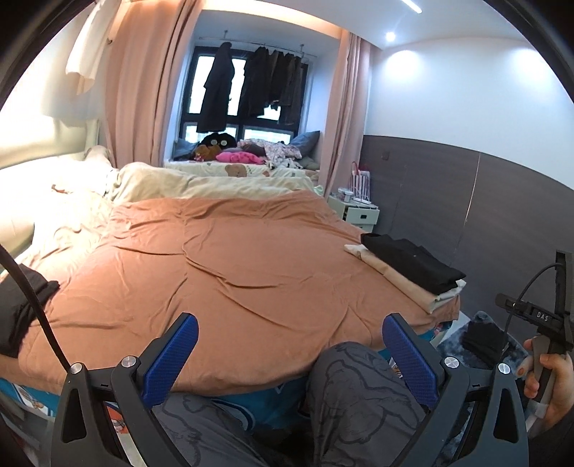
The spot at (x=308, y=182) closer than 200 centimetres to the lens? yes
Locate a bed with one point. (x=251, y=258)
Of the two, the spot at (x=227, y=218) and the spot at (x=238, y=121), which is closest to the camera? the spot at (x=227, y=218)
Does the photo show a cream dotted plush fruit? no
